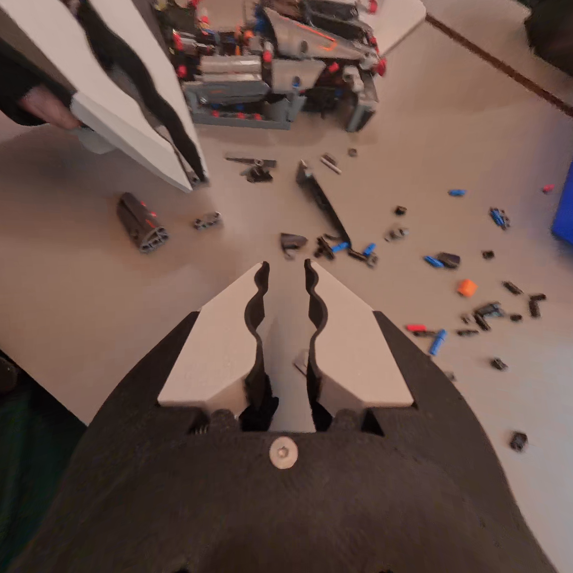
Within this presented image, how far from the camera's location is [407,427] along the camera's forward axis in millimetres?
58

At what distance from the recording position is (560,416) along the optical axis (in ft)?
0.652

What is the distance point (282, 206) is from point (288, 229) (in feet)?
0.078

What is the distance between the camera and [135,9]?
133 millimetres

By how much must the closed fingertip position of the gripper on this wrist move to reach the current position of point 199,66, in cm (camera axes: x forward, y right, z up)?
(6.3, -7.8, 18.2)

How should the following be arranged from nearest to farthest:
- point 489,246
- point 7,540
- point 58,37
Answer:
point 58,37
point 7,540
point 489,246

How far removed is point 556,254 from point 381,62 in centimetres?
25.6

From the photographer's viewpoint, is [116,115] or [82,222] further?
[82,222]

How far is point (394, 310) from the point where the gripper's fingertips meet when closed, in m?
0.113

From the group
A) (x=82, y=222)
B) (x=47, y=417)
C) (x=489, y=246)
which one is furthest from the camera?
(x=489, y=246)

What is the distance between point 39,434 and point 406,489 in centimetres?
22.6

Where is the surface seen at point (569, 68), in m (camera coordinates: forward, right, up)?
(0.335, 0.395, 0.304)

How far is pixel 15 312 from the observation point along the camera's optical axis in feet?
0.549

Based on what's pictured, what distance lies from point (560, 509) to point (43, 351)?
0.389 meters

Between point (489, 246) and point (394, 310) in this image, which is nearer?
point (394, 310)

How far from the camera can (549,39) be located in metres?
0.326

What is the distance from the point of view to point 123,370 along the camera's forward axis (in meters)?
0.167

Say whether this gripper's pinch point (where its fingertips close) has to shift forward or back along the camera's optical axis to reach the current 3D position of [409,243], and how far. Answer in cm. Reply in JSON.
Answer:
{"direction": "forward", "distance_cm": 7.5}

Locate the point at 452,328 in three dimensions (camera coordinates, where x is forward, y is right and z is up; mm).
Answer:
(208, 144, -37)

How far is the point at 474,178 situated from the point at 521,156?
8.0 centimetres

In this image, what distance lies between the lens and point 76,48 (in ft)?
0.365

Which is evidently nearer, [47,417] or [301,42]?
[47,417]

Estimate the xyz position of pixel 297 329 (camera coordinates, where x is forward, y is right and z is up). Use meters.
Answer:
(0.191, 0.009, -0.034)

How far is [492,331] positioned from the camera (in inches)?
8.37

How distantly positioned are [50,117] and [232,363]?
0.166 meters

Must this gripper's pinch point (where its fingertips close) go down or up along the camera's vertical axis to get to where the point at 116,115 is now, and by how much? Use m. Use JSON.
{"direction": "up", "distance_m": 0.072}

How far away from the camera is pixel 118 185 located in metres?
0.204
